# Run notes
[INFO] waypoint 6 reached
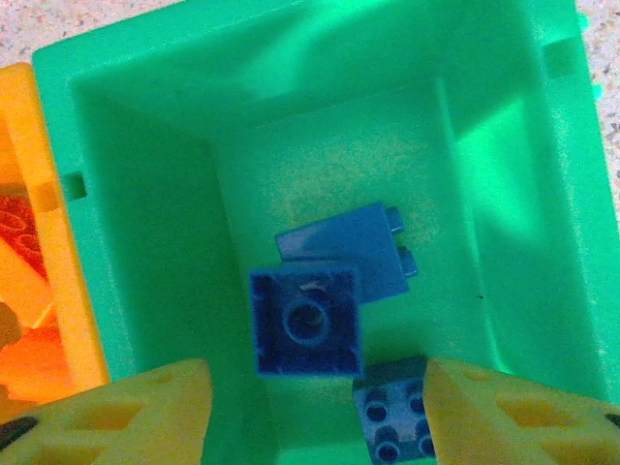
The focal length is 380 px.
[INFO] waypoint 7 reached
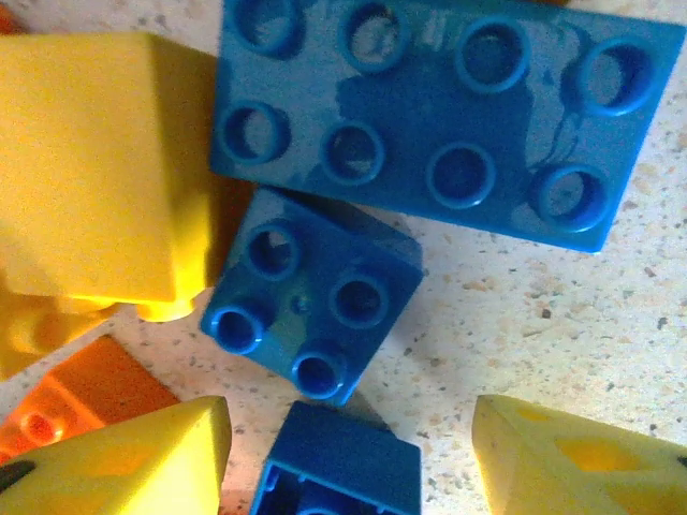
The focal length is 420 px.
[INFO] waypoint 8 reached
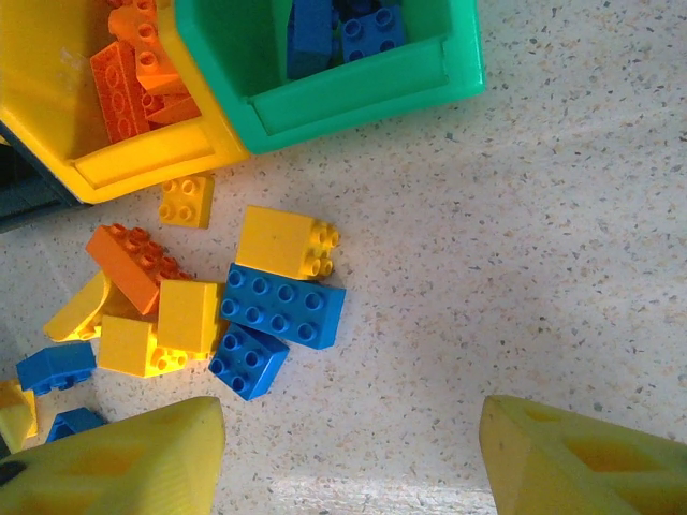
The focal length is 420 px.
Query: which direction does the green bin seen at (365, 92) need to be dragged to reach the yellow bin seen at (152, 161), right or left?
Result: Left
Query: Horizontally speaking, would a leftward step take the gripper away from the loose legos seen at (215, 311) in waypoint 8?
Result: No
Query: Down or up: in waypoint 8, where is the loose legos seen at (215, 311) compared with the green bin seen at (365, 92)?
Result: Down
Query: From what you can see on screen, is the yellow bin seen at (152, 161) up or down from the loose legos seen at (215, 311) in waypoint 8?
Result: Up
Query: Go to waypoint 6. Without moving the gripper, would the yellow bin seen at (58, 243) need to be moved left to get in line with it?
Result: No
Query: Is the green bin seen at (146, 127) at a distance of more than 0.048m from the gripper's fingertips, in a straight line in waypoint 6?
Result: Yes
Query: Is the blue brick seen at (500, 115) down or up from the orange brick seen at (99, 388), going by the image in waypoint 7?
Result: Up
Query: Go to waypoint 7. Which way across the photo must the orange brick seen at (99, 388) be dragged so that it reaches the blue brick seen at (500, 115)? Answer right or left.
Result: Right
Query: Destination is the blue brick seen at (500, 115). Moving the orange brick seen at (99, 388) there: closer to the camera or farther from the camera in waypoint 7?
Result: Closer
